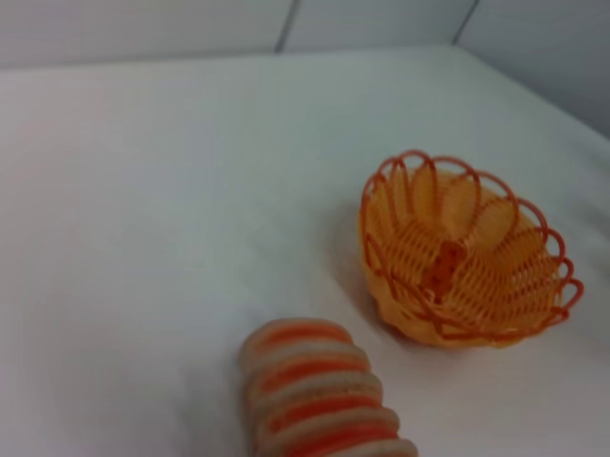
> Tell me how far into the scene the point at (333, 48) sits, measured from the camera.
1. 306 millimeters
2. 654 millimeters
2.
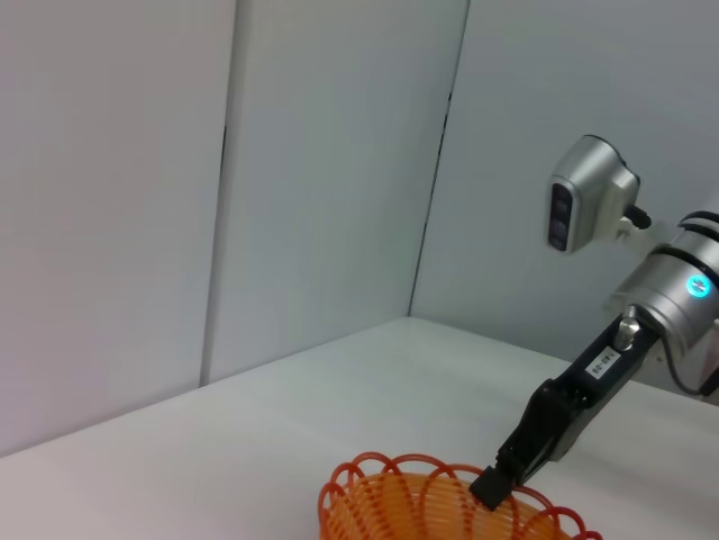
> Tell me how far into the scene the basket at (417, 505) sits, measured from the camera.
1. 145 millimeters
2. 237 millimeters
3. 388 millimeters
3.
